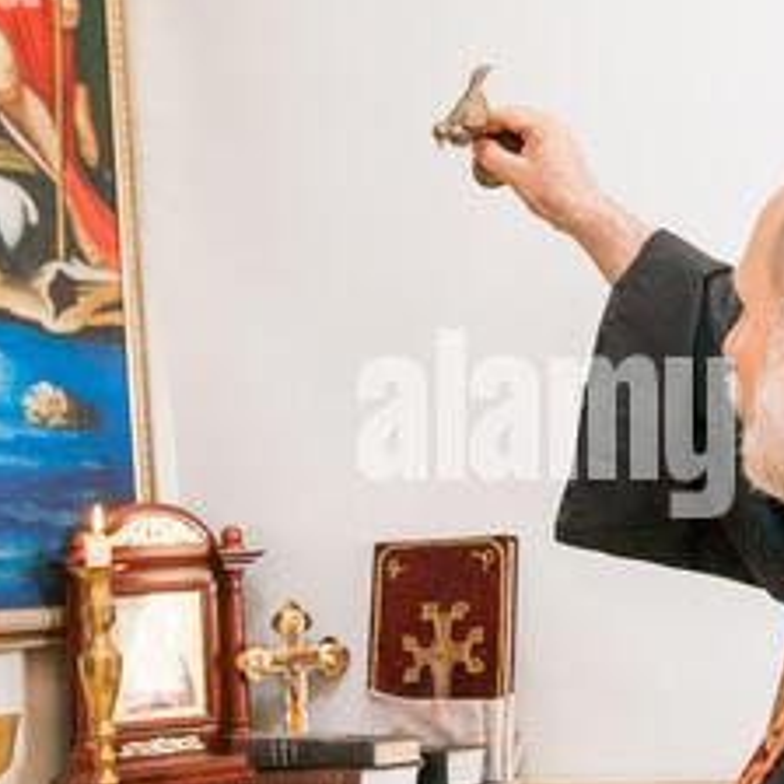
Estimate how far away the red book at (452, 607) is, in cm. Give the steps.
Endpoints: (443, 538), (443, 699)
Real size ≈ 25.9 cm
Size in pixels = 699 - 538 = 161 px
Focal length ≈ 1480 px
Depth = focal length · real size / size in pixels = 1480 · 25.9 / 161 = 238.1 cm
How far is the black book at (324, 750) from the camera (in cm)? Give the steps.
Endpoints: (248, 753), (421, 751)
Real size ≈ 24.6 cm
Size in pixels = √((421 - 248)² + (753 - 751)²) = 173 px
Depth = focal length · real size / size in pixels = 1480 · 24.6 / 173 = 210.5 cm
